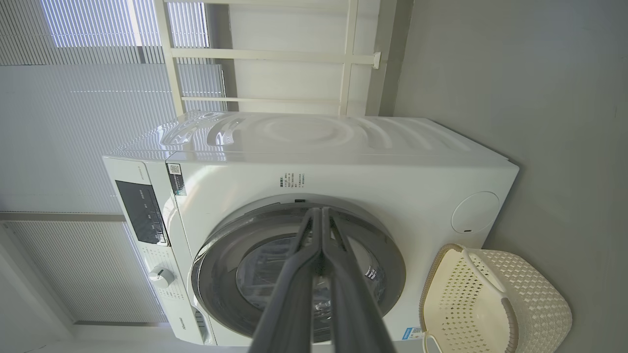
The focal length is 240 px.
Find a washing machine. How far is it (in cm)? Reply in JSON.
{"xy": [223, 175], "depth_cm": 42.7}
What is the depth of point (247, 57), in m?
0.97
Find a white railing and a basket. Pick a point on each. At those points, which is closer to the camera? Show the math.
White railing: pixel (347, 59), depth ≈ 99.5 cm
Basket: pixel (478, 304), depth ≈ 53.8 cm
Depths: 53.8 < 99.5
Answer: basket
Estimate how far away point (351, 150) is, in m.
0.48
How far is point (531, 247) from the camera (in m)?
0.45
